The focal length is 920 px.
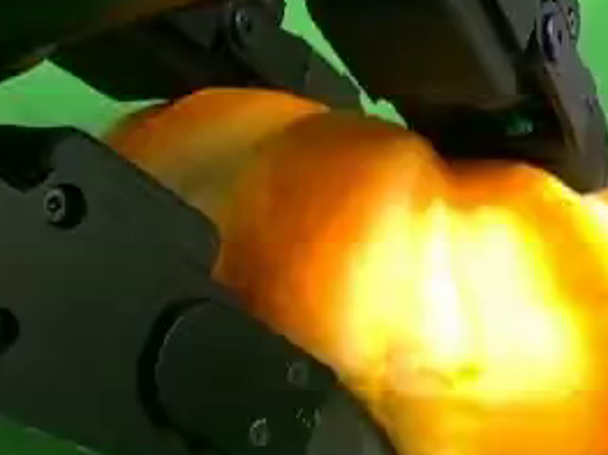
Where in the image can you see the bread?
[491,310]

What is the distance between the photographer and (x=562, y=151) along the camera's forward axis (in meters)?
0.13

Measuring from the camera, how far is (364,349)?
0.373 feet

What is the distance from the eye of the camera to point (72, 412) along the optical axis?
0.09 meters

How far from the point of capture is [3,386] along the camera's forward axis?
8.4 cm

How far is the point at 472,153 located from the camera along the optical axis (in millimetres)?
137

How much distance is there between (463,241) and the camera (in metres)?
0.12

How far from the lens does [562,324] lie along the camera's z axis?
12.2cm

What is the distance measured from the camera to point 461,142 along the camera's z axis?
0.449 ft
